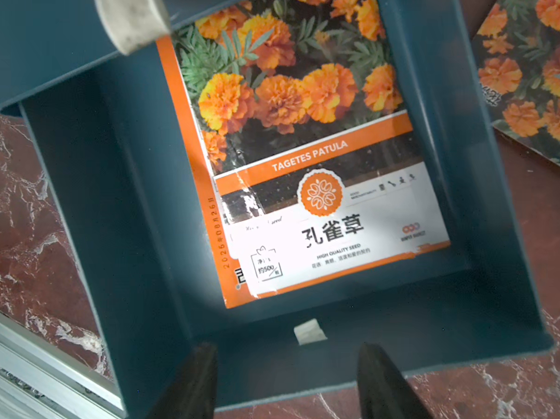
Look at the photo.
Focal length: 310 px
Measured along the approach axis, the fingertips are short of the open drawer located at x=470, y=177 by 6.5 cm.
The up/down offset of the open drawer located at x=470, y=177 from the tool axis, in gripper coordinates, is 2.6 cm up.
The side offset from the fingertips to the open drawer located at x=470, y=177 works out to 8.2 cm to the right.
